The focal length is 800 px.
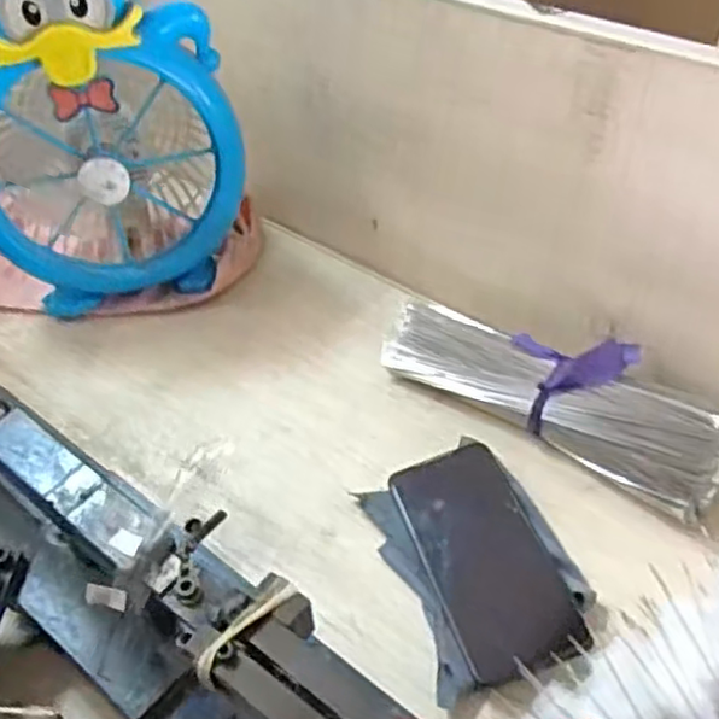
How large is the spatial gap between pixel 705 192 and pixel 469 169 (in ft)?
0.576

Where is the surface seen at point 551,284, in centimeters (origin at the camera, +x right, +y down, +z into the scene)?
(14.8, -5.8, 62.8)

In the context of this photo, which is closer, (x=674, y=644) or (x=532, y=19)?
(x=674, y=644)

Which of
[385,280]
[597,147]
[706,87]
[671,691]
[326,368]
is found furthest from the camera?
[385,280]

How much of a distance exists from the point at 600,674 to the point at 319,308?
1.274ft

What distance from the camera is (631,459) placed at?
0.562 m

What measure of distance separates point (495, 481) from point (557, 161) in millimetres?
226

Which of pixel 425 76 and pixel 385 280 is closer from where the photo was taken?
pixel 425 76

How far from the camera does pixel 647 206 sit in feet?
1.763

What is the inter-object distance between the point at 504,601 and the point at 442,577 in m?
0.044

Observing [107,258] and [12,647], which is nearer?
[12,647]

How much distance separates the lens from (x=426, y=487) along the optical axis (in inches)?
22.68

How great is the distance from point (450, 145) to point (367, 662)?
0.378 m

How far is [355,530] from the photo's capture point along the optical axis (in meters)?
0.567

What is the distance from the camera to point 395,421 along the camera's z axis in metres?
0.631

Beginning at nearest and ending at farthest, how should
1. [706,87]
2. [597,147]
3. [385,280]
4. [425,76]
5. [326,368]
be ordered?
[706,87], [597,147], [425,76], [326,368], [385,280]

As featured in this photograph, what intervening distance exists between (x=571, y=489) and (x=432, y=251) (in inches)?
9.24

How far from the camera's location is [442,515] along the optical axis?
1.838 feet

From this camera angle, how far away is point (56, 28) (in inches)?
21.97

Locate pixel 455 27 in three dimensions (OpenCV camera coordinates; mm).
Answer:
(65, -228, 557)

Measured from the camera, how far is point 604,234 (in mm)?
569

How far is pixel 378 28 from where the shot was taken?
1.960 ft

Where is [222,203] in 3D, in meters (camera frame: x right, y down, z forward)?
(-0.120, -0.136, 0.698)
